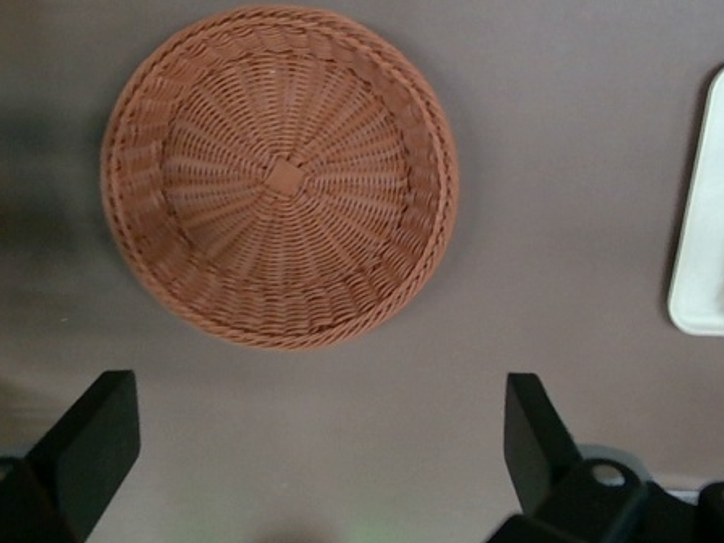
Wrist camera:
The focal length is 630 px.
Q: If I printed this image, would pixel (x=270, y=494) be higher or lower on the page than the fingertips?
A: Lower
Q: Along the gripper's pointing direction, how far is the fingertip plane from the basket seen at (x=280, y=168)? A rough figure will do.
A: 39 centimeters
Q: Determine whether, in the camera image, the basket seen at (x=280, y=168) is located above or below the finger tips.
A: Above
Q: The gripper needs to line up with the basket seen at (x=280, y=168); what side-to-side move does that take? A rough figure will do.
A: Left 7 centimeters
